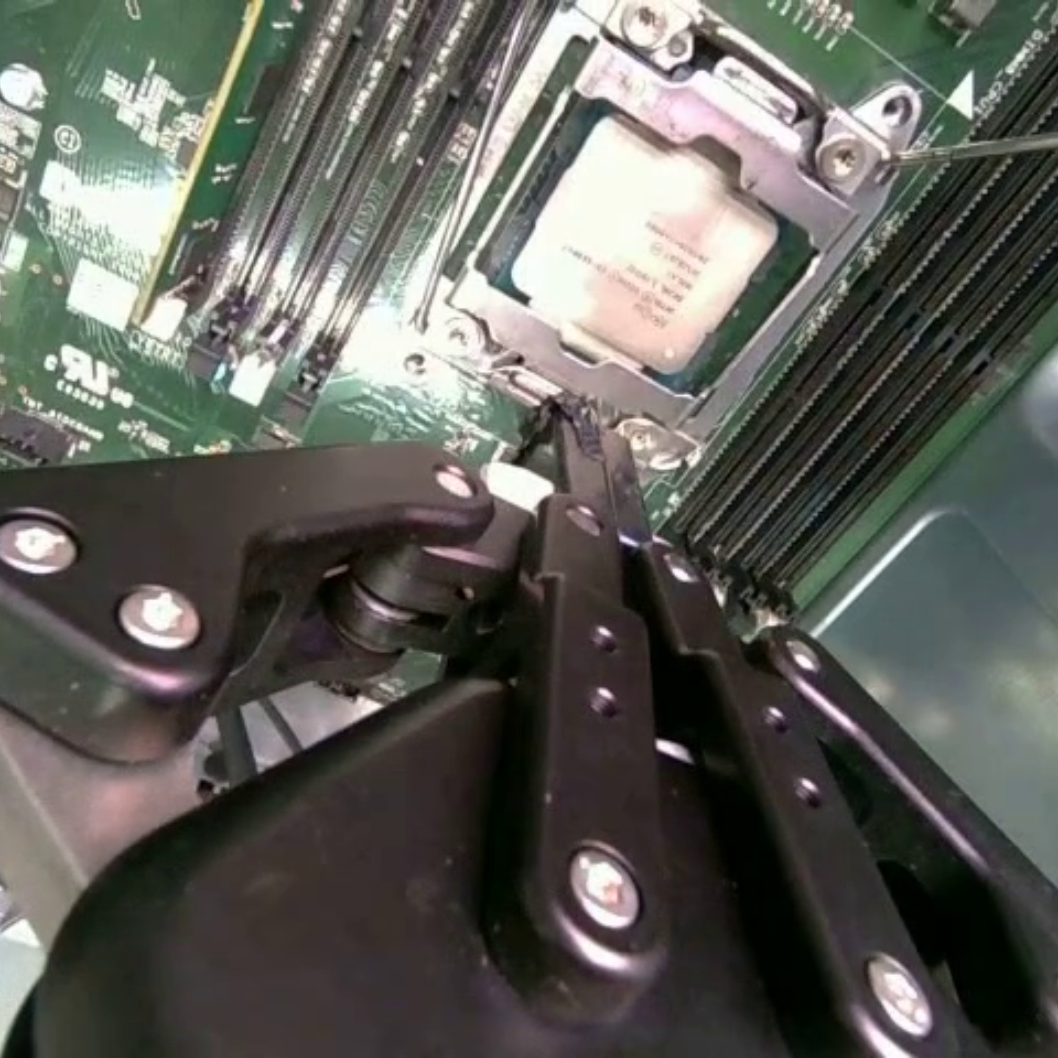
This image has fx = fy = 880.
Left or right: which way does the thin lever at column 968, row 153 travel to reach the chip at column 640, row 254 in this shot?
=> left
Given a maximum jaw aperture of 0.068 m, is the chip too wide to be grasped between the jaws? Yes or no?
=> no
